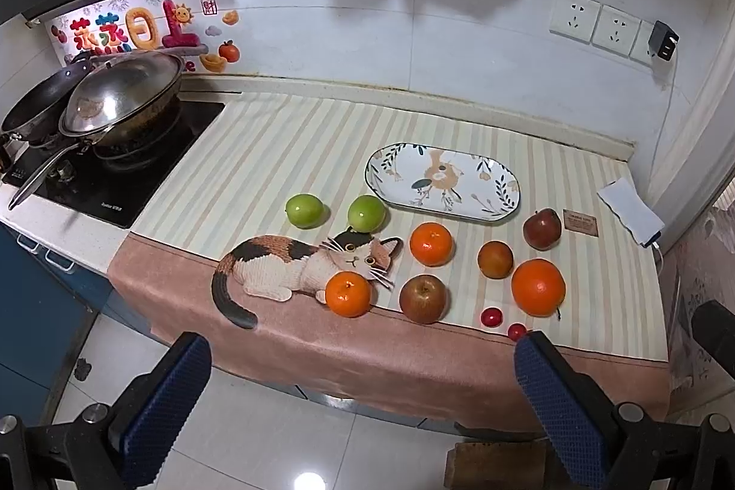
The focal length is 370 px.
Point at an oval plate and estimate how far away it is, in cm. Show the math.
Location: (420, 177)
Opposite edges: (366, 167), (519, 195)
Size in pixels = √((519 - 366)² + (195 - 167)²) = 156 px
Actual size ≈ 28.3 cm
Depth = focal length · actual size / size in pixels = 370 · 28.3 / 156 = 67.1 cm
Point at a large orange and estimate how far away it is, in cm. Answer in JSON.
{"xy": [537, 280], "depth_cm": 47.0}
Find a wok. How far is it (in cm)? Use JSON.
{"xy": [113, 106], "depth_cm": 59.0}
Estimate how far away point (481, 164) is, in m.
0.671
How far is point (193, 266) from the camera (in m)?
0.565
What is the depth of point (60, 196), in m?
0.675
